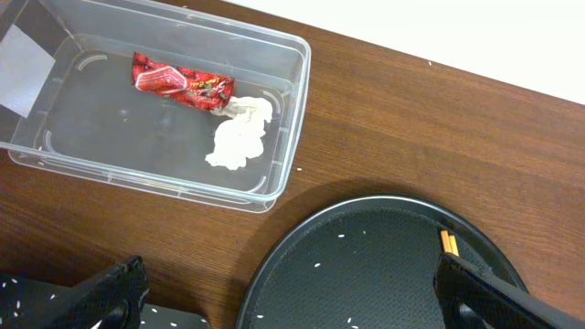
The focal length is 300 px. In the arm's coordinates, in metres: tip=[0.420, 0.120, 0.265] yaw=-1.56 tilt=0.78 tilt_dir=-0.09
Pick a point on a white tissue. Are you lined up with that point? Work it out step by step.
White tissue: pixel (249, 110)
Spot straight below the gripper: (268, 264)
Offset right in the image ≈ -0.033 m
Offset up in the image ≈ 0.183 m
Image right, in the arm's axes = (cos(yaw), sin(yaw)) = (cos(-1.56), sin(-1.56)) = (0.011, -1.000)
Image up, in the arm's axes = (-sin(yaw), cos(yaw)) = (1.000, 0.011)
Move = offset right · image right + offset up · image up = -0.033 · (0.011, -1.000) + 0.183 · (1.000, 0.011) = (0.183, 0.035) m
Goal = tip + move = (0.420, 0.120) + (0.183, 0.035) = (0.603, 0.155) m
Length of the move = √(0.183² + 0.035²) = 0.186 m
Lined up (within 0.02 m)? 0.186 ≥ 0.02, so no
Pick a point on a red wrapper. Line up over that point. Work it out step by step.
Red wrapper: pixel (202, 90)
Spot straight below the gripper: (268, 264)
Offset right in the image ≈ -0.094 m
Offset up in the image ≈ 0.211 m
Image right, in the arm's axes = (cos(yaw), sin(yaw)) = (cos(-1.56), sin(-1.56)) = (0.011, -1.000)
Image up, in the arm's axes = (-sin(yaw), cos(yaw)) = (1.000, 0.011)
Move = offset right · image right + offset up · image up = -0.094 · (0.011, -1.000) + 0.211 · (1.000, 0.011) = (0.210, 0.096) m
Goal = tip + move = (0.420, 0.120) + (0.210, 0.096) = (0.630, 0.216) m
Length of the move = √(0.210² + 0.096²) = 0.231 m
Lined up before the move (within 0.02 m)? 0.231 ≥ 0.02, so no
